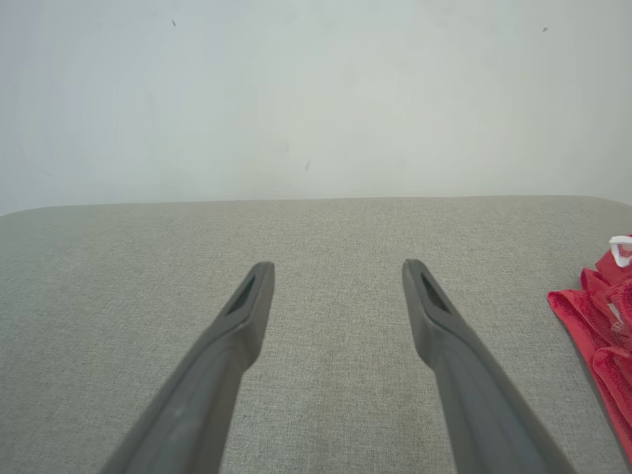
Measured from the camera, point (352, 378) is twenty-one centimetres away.
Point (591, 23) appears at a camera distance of forty-four centimetres.
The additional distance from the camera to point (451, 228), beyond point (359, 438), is seventeen centimetres.
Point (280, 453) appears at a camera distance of eighteen centimetres.
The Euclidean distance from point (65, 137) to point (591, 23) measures ninety-four centimetres.
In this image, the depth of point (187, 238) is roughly forty centimetres.
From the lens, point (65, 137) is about seventy centimetres away.
